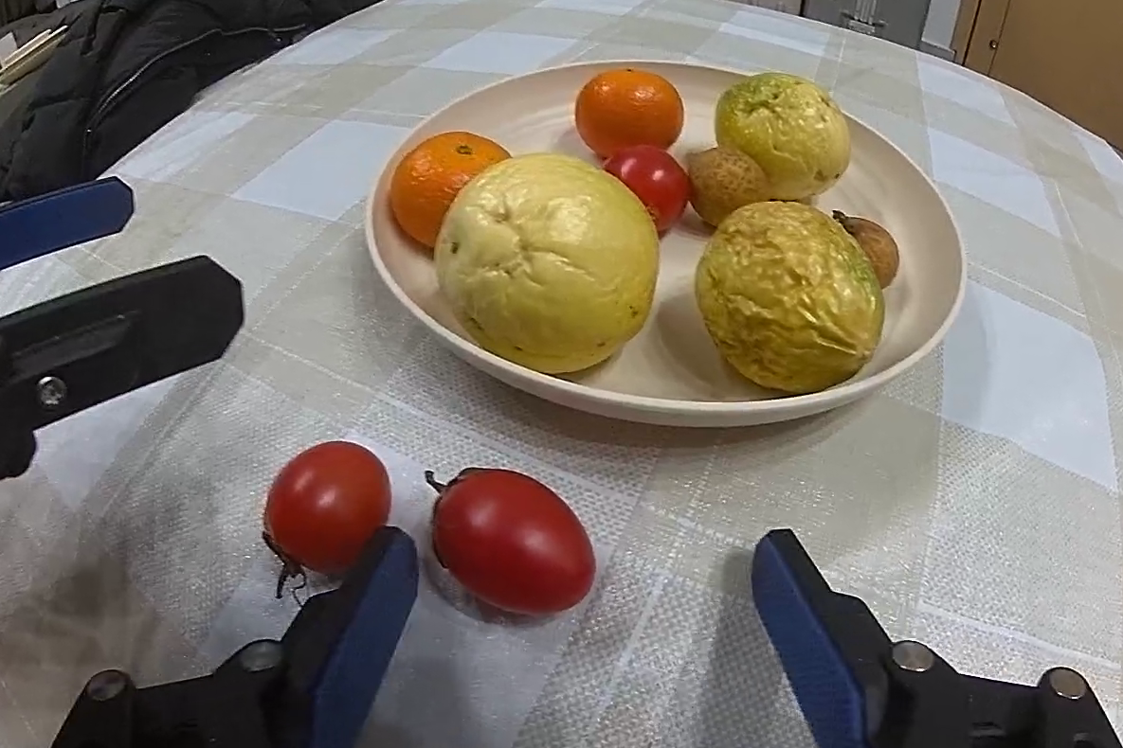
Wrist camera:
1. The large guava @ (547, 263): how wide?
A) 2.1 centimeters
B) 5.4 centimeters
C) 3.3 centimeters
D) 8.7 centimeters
B
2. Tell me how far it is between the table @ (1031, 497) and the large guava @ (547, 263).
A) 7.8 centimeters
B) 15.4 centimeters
B
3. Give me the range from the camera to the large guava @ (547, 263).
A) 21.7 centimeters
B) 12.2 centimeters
B
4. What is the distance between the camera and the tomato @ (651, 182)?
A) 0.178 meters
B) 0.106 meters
A
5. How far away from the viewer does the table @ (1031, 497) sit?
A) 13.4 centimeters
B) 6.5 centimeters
A
